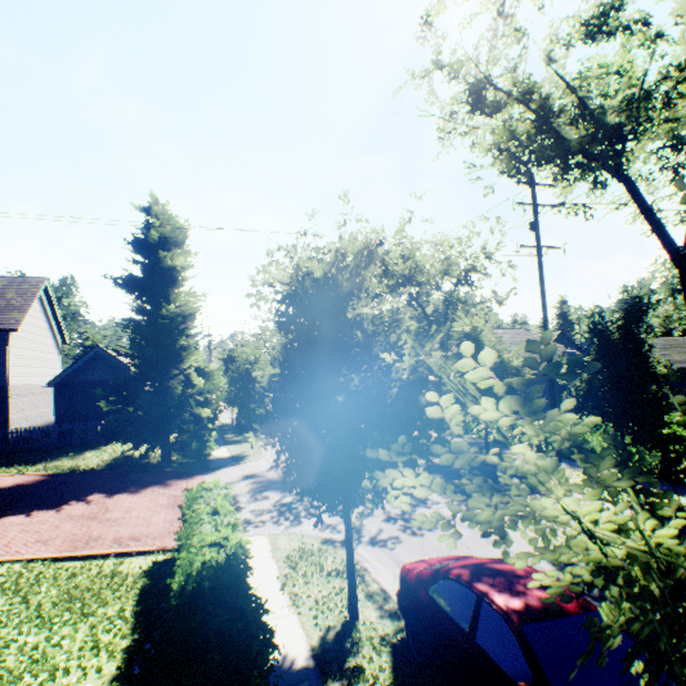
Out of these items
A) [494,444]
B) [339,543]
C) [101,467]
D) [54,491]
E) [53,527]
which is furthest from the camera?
[494,444]

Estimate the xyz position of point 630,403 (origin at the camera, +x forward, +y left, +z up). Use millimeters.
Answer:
(13911, -9365, -1983)

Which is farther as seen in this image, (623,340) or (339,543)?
(623,340)

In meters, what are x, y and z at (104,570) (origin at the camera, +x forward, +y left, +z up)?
(9.83, 5.86, -5.59)

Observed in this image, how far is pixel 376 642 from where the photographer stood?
690cm

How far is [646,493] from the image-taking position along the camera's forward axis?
1.78 meters

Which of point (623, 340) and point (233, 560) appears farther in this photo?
point (623, 340)

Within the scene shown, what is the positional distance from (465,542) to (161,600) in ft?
24.6

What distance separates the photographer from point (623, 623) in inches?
62.0

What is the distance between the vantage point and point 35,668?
20.5 feet

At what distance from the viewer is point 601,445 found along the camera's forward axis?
2.75 meters

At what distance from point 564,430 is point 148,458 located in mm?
23977

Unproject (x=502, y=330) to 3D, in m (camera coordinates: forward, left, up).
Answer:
(41.36, -15.64, 1.27)

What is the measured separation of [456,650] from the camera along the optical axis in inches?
218

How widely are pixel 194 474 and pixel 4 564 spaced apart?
414 inches

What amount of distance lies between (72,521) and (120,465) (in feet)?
27.9

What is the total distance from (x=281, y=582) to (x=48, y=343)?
30.7 metres

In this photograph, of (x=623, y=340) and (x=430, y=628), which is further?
(x=623, y=340)

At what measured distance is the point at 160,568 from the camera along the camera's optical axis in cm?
991

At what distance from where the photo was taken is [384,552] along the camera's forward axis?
420 inches

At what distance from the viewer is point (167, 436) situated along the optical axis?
1987cm

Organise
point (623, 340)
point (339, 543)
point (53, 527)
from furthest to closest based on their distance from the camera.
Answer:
point (623, 340), point (53, 527), point (339, 543)

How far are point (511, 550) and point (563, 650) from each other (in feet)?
20.4
